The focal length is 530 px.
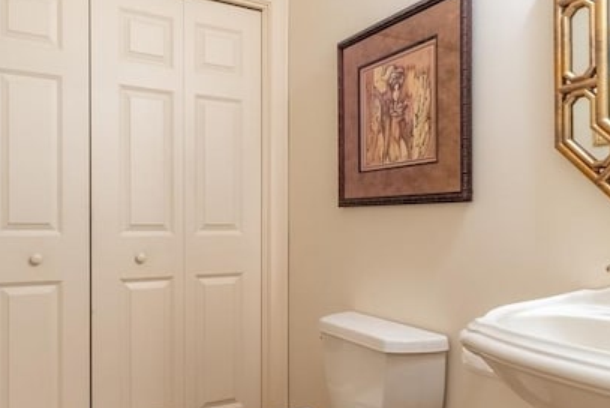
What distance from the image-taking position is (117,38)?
202 centimetres

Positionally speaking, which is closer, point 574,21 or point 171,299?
point 574,21

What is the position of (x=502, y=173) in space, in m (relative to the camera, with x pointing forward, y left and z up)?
(1.38, -0.50, 0.08)

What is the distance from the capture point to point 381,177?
5.74 feet

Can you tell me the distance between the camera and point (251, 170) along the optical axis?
2.29 meters

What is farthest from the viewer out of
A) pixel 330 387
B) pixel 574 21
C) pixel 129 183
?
pixel 129 183

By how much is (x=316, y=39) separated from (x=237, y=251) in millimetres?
912

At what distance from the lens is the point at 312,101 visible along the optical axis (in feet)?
7.13

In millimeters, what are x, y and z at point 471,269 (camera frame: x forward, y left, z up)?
(1435, -444, -177)

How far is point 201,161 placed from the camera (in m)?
2.18

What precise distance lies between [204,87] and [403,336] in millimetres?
1305

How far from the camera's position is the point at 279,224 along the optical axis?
2.31m

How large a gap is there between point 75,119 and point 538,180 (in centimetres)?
155

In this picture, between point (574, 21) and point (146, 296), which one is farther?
point (146, 296)

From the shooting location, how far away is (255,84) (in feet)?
7.60

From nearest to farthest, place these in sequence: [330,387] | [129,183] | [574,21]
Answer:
1. [574,21]
2. [330,387]
3. [129,183]

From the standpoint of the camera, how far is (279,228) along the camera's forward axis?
2304mm

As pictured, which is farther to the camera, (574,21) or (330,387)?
(330,387)

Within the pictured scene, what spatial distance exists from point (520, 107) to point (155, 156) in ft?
4.38

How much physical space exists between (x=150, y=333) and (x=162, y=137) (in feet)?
2.54

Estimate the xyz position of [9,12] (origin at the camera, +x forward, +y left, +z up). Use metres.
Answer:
(1.84, 1.02, 0.66)

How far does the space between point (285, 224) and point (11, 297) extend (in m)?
1.10

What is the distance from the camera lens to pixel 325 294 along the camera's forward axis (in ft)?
6.70
